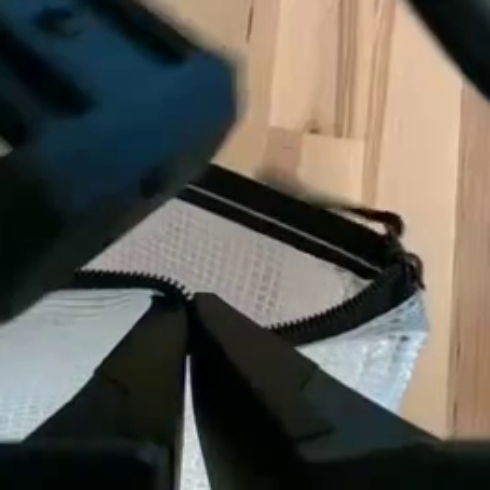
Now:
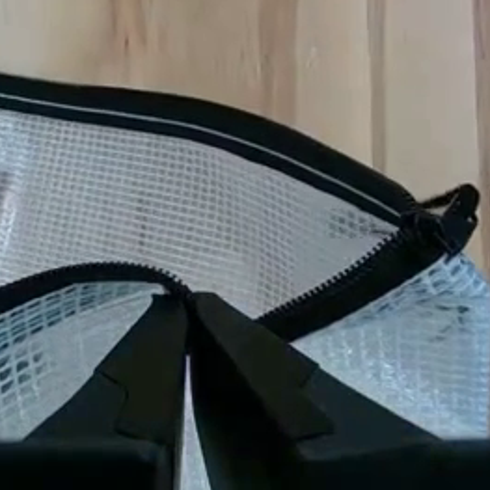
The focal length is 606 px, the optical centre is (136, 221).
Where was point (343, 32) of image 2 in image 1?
[341, 175]
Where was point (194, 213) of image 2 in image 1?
hidden
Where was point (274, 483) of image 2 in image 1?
on the gripper
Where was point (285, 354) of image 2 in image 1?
on the gripper
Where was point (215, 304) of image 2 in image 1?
on the gripper
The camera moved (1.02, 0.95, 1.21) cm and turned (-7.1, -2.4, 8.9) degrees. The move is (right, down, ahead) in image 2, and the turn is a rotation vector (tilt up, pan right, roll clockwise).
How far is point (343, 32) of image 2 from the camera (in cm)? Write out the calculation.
In image 1: (341, 175)
Lens distortion: small
With the camera's turn undone = (341, 175) rotated by (7.1, 2.4, -8.9) degrees = (358, 63)
Disparity in y = 63 − 32 = 31 px
Pixels from centre = 63 − 221 = -158 px
Depth = (focal length × move down − pixels from centre × move ahead) ÷ disparity = (606 × 0.95 − (-158) × 1.21) ÷ 31 = (575.7 − (-191.18)) ÷ 31 = 766.88 ÷ 31 = 24.7 cm
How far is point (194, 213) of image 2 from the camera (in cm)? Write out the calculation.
In image 1: hidden, so can't triangulate
Estimated depth ≈ 23.0 cm
